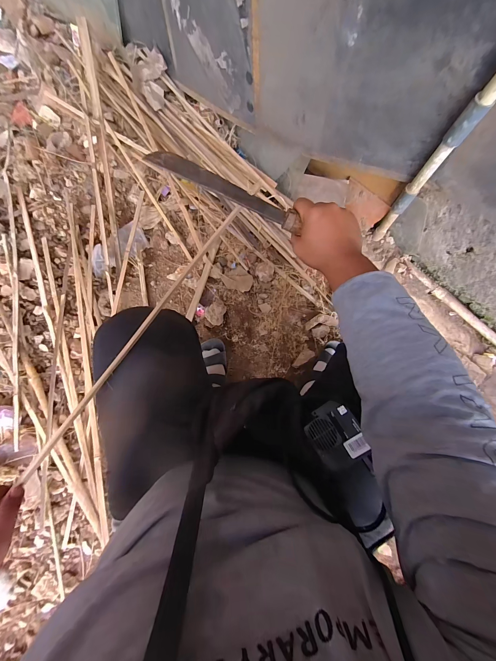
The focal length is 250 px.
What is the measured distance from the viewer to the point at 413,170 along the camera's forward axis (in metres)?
0.587

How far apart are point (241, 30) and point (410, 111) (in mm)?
431

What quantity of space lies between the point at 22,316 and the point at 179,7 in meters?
0.979

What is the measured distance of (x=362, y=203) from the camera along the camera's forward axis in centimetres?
76.1

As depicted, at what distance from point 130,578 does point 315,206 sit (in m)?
0.449

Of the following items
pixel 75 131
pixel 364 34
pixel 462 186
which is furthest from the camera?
pixel 75 131

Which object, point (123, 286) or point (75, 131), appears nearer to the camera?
point (123, 286)

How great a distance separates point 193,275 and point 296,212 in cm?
52.1

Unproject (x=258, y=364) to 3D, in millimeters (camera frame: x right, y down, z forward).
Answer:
(33, 107, 796)

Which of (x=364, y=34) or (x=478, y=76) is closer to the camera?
(x=478, y=76)

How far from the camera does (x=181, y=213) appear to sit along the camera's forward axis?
857mm

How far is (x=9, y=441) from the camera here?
0.717 meters

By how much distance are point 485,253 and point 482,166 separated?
216 millimetres

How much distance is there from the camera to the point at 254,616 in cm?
18.4

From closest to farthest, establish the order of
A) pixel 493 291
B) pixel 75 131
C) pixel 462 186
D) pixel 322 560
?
pixel 322 560
pixel 462 186
pixel 493 291
pixel 75 131

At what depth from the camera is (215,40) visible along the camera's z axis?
0.655m

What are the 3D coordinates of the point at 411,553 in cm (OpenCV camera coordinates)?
(13.6, 18.5, 21.2)

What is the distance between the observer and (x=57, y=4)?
37.85 inches

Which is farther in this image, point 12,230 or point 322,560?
point 12,230

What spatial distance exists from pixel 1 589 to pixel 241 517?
86.1 centimetres

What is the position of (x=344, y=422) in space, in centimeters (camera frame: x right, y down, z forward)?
(12.6, 12.0, 33.3)

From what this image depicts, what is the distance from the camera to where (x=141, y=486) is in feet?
1.285

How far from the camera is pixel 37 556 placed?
67.4 cm
